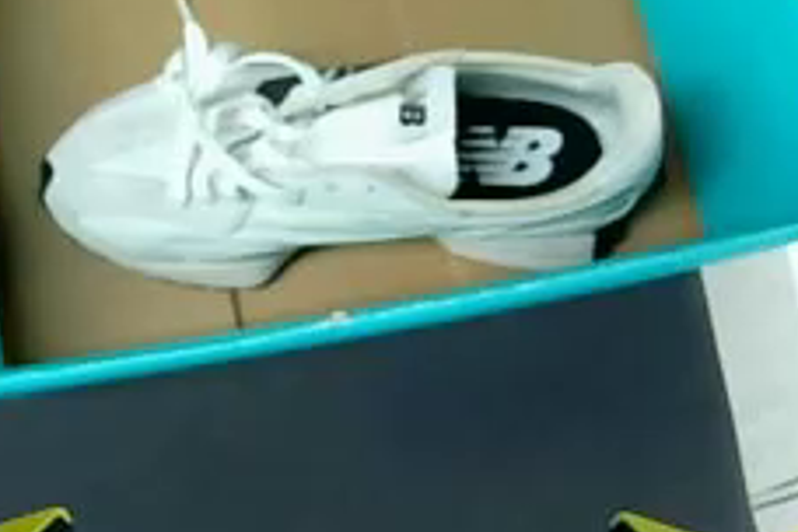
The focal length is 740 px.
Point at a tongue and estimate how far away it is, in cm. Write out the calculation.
Pixel: (397, 131)
Endpoints: (309, 131), (453, 131)
Apparent span = 453 - 309 = 144 px
Actual span ≈ 5.8 cm
Distance from the camera = focal length * actual span / apparent span = 740 * 5.8 / 144 = 29.8 cm
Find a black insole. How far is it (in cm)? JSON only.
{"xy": [523, 148], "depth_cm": 33.9}
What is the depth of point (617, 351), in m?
0.372
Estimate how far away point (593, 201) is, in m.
0.283
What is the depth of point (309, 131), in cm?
29.5
